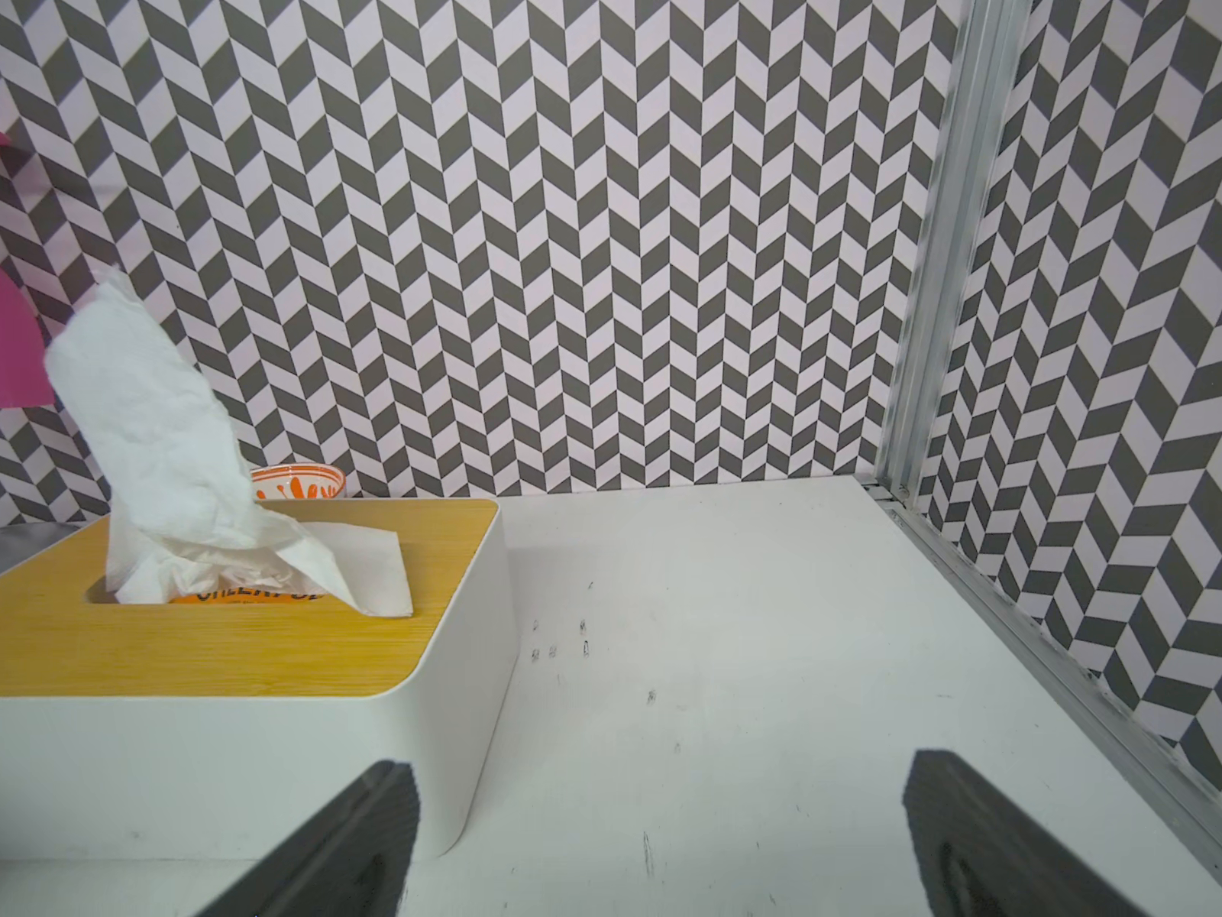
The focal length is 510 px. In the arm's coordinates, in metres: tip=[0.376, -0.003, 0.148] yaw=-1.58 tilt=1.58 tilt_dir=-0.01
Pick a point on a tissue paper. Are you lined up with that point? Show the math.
Tissue paper: at (161, 430)
Where the gripper would land, going straight down: below the picture
Gap right in the picture ≈ -0.153 m
Gap up in the picture ≈ 0.094 m
Picture right, in the arm's axes = (cos(yaw), sin(yaw)) = (cos(-1.58), sin(-1.58)) = (-0.009, -1.000)
Picture up, in the arm's axes = (-sin(yaw), cos(yaw)) = (1.000, -0.009)
Move = gap right × picture right + gap up × picture up = -0.153 × (-0.009, -1.000) + 0.094 × (1.000, -0.009) = (0.095, 0.152) m
Goal = tip + move = (0.376, -0.003) + (0.095, 0.152) = (0.471, 0.149) m
Length of the move = √(0.095² + 0.152²) = 0.179 m
Lined up (within 0.02 m)? 0.179 ≥ 0.02, so no
